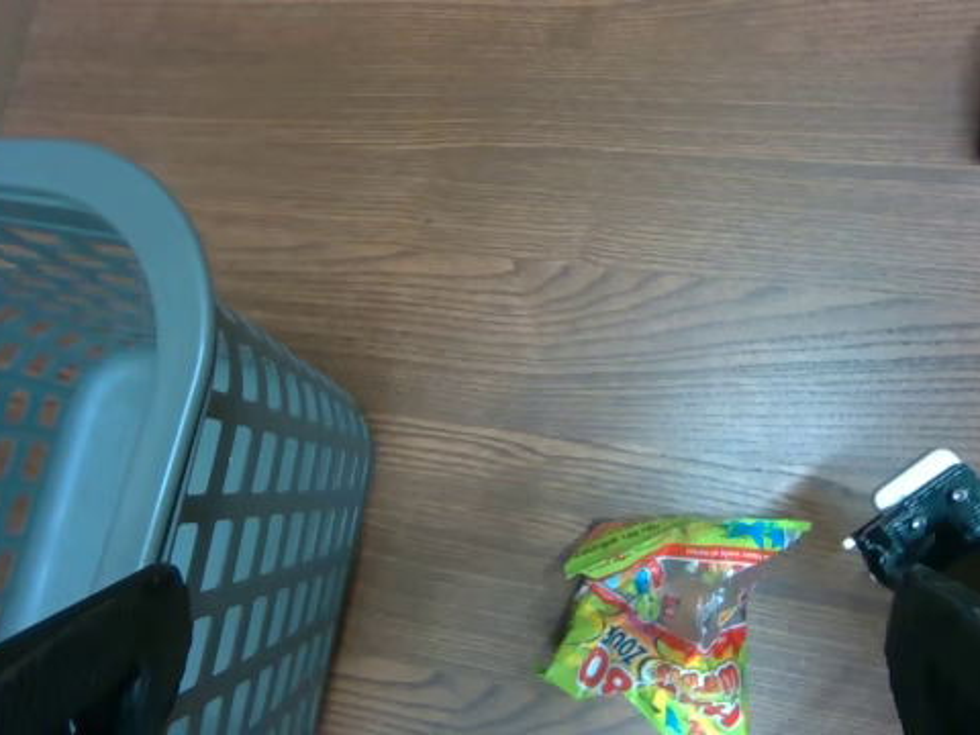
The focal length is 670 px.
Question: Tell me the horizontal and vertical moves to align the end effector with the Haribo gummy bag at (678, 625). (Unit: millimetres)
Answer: 86 millimetres right; 230 millimetres down

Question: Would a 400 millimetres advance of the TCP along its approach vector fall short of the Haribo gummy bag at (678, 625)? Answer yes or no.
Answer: No

